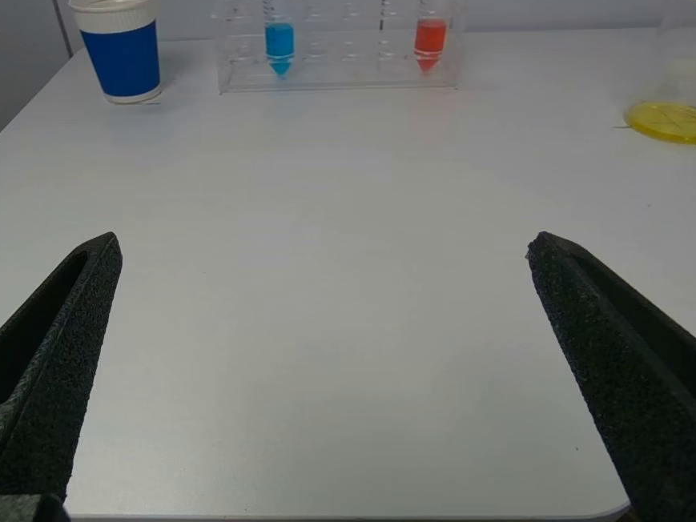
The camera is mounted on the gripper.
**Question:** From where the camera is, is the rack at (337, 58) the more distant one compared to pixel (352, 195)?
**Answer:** Yes

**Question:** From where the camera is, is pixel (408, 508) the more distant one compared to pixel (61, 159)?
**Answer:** No

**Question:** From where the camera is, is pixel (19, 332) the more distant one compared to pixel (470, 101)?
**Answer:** No

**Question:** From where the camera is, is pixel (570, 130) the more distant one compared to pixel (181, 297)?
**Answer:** Yes

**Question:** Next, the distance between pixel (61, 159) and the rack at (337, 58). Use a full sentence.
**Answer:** The Euclidean distance from pixel (61, 159) to the rack at (337, 58) measures 0.301 metres.

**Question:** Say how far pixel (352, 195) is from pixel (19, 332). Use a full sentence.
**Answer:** The Euclidean distance from pixel (352, 195) to pixel (19, 332) measures 0.312 metres.

